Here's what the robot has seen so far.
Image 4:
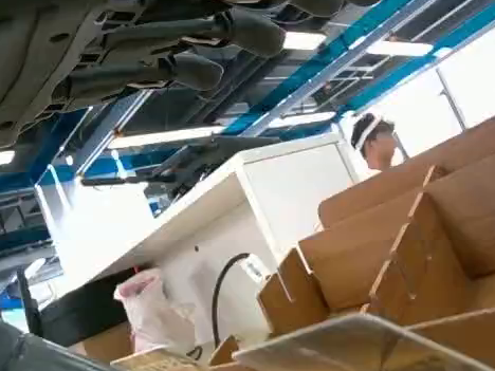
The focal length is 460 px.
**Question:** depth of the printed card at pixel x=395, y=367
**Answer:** approx. 9.5 centimetres

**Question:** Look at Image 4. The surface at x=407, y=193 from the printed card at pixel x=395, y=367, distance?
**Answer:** approx. 18.0 centimetres

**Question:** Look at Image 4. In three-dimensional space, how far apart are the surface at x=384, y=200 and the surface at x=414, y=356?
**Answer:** approx. 19.7 centimetres

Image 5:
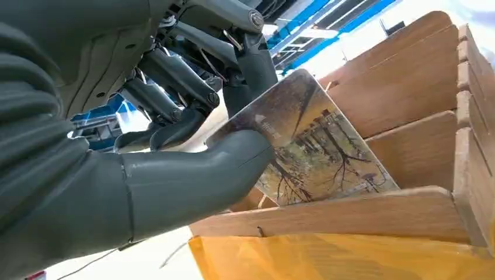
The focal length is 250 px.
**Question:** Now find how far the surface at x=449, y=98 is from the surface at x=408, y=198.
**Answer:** approx. 13.7 centimetres

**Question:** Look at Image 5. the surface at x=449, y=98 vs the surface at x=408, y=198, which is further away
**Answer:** the surface at x=449, y=98

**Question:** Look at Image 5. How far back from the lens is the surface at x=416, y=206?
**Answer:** approx. 8.5 centimetres

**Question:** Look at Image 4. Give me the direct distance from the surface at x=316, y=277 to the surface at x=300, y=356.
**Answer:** approx. 21.7 centimetres

